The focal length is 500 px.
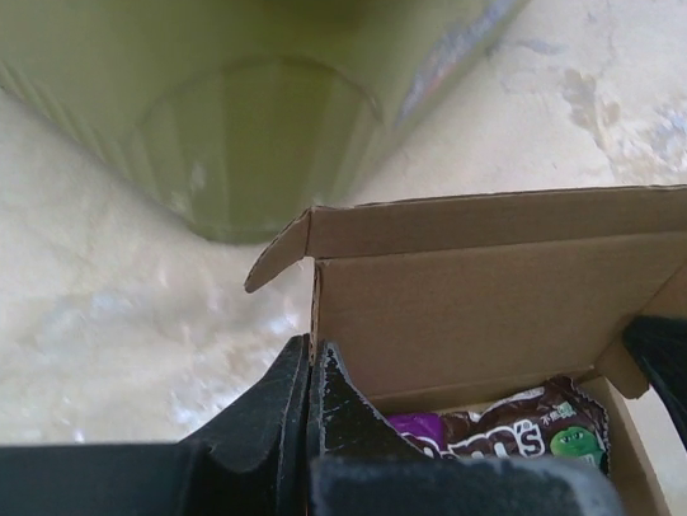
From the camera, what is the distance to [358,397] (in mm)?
98

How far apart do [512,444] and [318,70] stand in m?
0.153

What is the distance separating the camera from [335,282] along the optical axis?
0.134 meters

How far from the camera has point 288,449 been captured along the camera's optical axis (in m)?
0.074

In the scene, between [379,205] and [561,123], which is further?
[561,123]

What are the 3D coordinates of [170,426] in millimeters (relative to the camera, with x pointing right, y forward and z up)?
(-71, 200, -69)

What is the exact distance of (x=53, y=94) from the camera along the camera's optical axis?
19.0 centimetres

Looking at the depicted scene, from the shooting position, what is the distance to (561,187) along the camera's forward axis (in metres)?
0.304

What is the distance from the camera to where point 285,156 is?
0.567ft

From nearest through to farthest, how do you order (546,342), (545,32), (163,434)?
1. (546,342)
2. (163,434)
3. (545,32)

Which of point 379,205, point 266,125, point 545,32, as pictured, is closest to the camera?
point 379,205

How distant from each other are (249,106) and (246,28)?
2.9 cm

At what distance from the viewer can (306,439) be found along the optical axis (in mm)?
79

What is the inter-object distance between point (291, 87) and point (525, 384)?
0.145m

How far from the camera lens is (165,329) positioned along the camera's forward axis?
0.717 feet

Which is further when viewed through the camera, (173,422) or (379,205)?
(173,422)

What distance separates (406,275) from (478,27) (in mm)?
149

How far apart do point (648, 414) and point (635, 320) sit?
101 millimetres

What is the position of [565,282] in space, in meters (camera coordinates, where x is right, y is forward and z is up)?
(0.069, 0.153, -0.008)

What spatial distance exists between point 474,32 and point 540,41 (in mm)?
182

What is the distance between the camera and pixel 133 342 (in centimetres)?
21.4

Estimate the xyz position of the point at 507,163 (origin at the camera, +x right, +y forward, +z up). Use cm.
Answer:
(10.1, 30.6, 5.8)

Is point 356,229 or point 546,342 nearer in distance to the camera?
point 356,229
